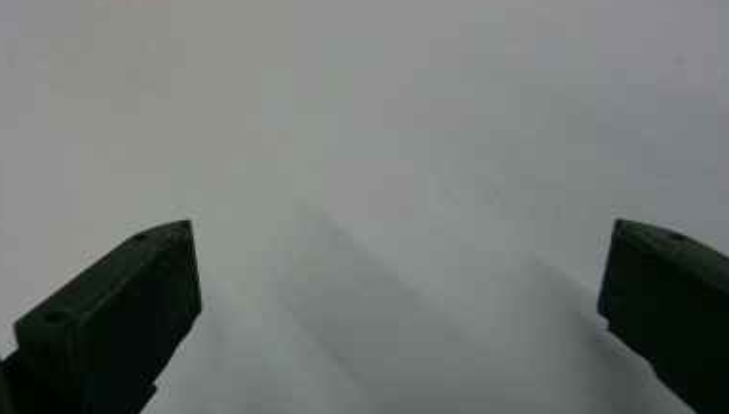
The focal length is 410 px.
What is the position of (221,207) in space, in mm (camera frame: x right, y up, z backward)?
(-49, 0, -140)

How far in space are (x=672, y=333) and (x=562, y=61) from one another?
0.108m

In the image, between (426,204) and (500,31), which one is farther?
(500,31)

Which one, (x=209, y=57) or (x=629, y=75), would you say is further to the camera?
(x=209, y=57)

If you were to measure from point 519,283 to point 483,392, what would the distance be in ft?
0.099

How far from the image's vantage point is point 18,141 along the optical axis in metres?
0.172

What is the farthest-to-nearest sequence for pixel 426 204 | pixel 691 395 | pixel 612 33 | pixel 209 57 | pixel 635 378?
1. pixel 209 57
2. pixel 612 33
3. pixel 426 204
4. pixel 635 378
5. pixel 691 395

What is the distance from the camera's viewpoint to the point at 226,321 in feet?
0.397

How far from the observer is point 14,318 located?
131 millimetres

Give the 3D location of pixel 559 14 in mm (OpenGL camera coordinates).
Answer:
(75, 74, -159)

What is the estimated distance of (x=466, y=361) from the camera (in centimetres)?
10.6

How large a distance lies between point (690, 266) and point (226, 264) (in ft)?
0.378

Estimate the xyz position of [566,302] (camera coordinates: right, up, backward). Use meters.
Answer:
(0.053, -0.025, -0.110)

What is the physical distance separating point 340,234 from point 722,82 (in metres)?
0.133

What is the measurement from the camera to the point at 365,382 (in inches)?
4.24

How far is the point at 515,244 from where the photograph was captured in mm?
119

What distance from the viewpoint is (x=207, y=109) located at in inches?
6.45

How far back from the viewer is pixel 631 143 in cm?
12.8

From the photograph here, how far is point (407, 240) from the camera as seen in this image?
0.125 meters

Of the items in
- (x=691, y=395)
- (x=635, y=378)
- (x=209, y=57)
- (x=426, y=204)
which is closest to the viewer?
(x=691, y=395)

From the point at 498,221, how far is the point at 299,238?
6.1 cm

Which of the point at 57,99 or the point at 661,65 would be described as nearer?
the point at 661,65

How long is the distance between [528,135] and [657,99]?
44 millimetres
